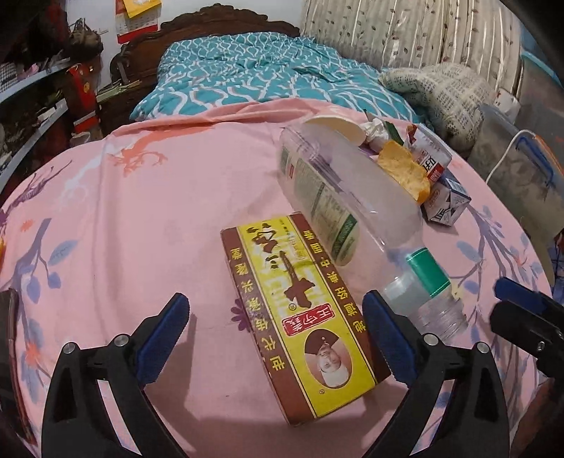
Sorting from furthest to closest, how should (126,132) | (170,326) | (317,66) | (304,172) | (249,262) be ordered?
(317,66) > (126,132) > (304,172) > (249,262) > (170,326)

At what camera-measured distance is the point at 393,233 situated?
10.7 cm

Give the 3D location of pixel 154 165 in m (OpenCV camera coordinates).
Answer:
(-0.154, -0.090, 0.231)

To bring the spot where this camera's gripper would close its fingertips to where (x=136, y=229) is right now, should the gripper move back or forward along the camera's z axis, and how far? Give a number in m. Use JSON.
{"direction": "forward", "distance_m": 0.029}

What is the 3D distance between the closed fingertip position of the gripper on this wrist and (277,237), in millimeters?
34

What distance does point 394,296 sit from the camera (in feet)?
0.33

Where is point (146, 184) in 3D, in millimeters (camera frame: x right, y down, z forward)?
(-145, -58, 204)

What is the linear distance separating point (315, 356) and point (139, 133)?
0.44 m

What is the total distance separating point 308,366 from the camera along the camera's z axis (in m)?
0.09

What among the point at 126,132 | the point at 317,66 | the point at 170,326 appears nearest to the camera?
the point at 170,326

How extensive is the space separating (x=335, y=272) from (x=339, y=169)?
0.228 ft

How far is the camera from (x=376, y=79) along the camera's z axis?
66.8cm

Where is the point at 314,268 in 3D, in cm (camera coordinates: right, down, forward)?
(2.2, 1.8, 12.1)

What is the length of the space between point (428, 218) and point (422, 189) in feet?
0.15

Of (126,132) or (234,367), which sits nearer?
(234,367)

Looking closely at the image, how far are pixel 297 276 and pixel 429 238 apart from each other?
16.1 cm

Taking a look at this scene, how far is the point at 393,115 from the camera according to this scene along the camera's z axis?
19.43 inches

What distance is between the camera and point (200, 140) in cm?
28.0

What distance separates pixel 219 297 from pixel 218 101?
438 millimetres

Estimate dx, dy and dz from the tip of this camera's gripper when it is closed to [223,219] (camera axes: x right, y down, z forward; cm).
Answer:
(-4.4, -4.9, 4.4)

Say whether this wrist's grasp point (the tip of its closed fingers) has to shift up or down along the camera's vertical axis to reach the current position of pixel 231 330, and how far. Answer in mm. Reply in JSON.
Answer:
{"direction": "down", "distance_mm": 22}

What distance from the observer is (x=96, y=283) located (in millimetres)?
121

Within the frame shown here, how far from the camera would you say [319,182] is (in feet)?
0.45

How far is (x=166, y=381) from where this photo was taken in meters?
0.09

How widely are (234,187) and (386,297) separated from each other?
16.3cm

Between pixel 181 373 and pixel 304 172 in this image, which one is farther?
pixel 304 172

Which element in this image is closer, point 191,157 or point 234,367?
point 234,367
